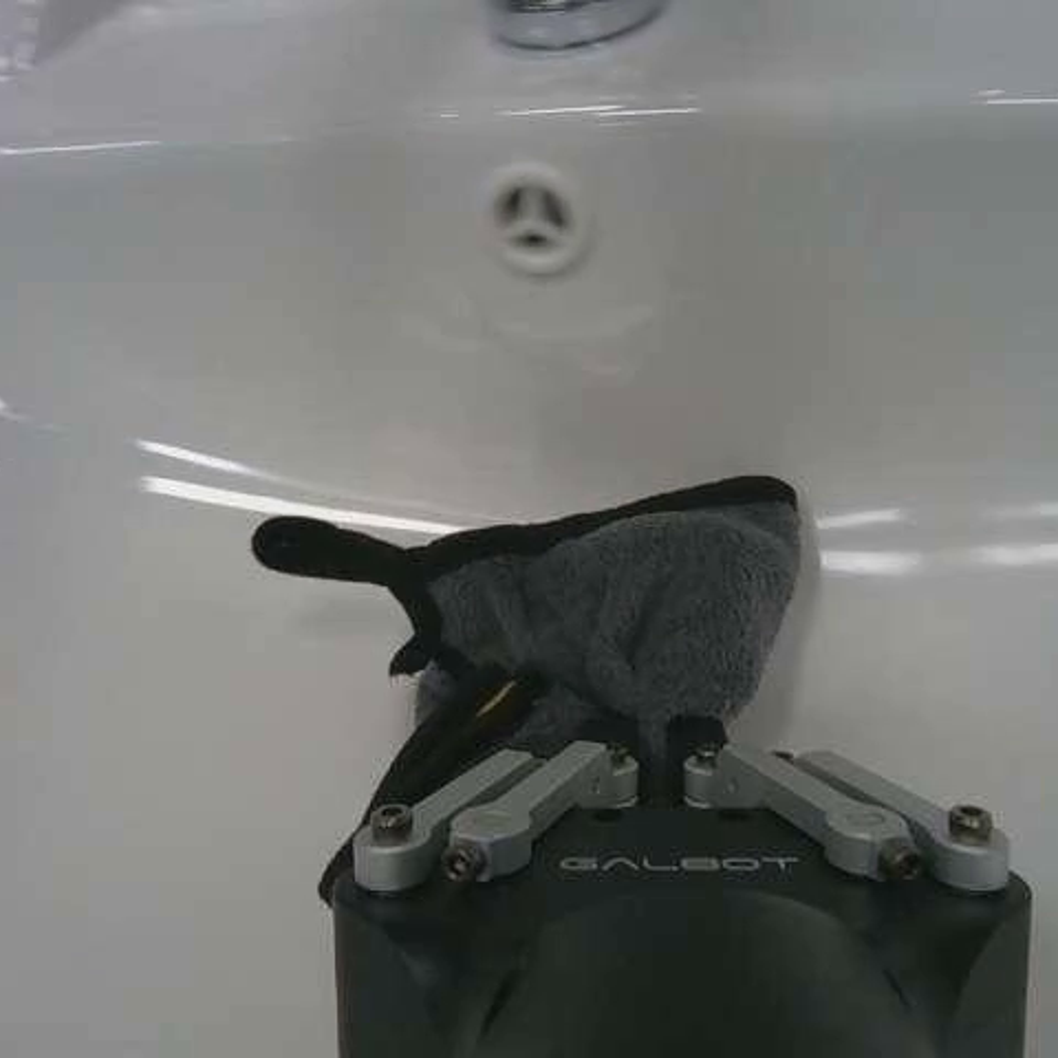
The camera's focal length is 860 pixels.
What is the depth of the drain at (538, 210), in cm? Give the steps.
Real span ≈ 2.7 cm
Edges: (538, 166), (538, 274)
Span in the image = 274 - 166 = 108 px
Distance from the camera = focal length · real span / span in the image = 860 · 2.7 / 108 = 21.5 cm
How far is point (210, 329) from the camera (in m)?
0.27
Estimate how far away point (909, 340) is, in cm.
21.9
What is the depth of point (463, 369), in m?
0.26
